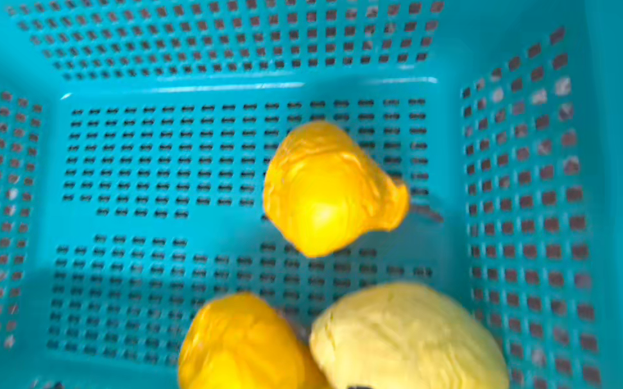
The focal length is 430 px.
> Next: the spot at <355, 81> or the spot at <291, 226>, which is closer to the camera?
The spot at <291, 226> is closer.
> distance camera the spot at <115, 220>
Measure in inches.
Estimated at 11.5 in.
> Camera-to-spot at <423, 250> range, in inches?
11.3 in, roughly.
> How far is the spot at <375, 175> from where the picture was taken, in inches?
Roughly 9.4 in from the viewpoint.
